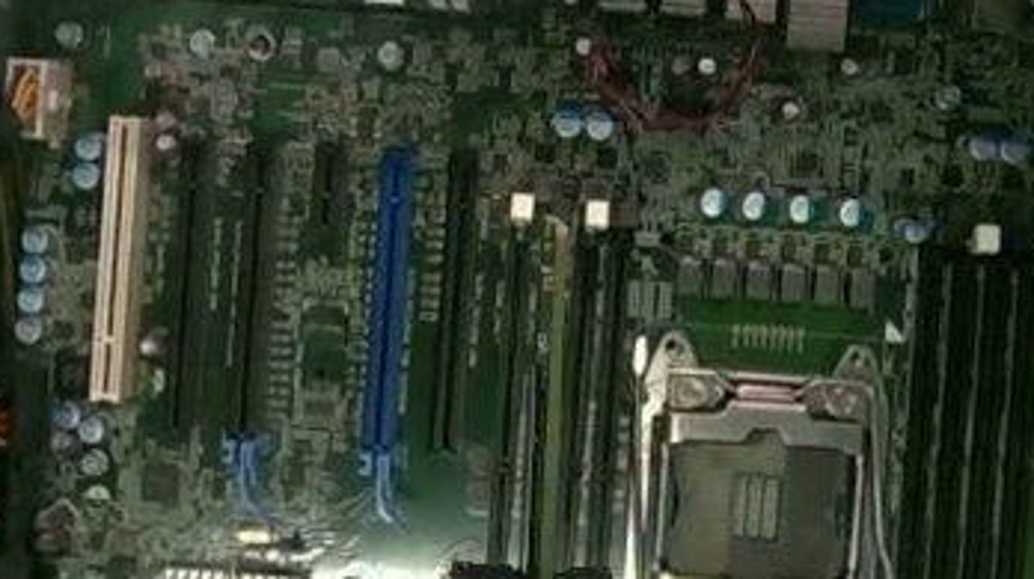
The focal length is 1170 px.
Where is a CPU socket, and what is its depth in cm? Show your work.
Position in the image: (756, 512)
Edge pixels: (630, 501), (879, 513)
Size in the image = √((879 - 630)² + (513 - 501)²) = 249 px
Real size ≈ 7.6 cm
Distance from the camera = focal length × real size / size in the image = 1170 × 7.6 / 249 = 35.7 cm
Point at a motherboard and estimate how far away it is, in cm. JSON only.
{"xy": [675, 304], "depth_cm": 35.8}
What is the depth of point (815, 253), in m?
0.36
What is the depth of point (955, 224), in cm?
35.2
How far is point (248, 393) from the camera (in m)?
0.35
